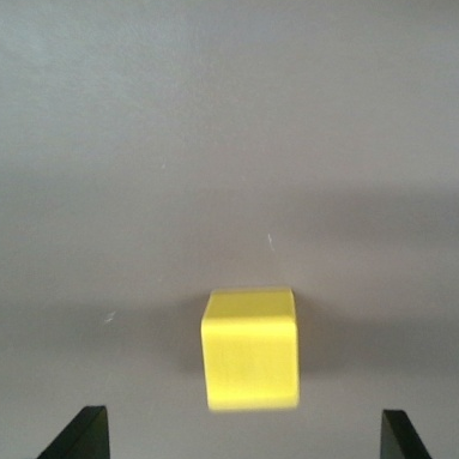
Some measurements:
Gripper-frame vertical error to the yellow block located at (x=248, y=322)? Measure in centimeters.
Answer: Up: 1.3 centimeters
How far forward is the yellow block located at (x=248, y=322), measured from the fingertips along where the gripper points? Measure in centimeters.
Answer: About 8.3 centimeters
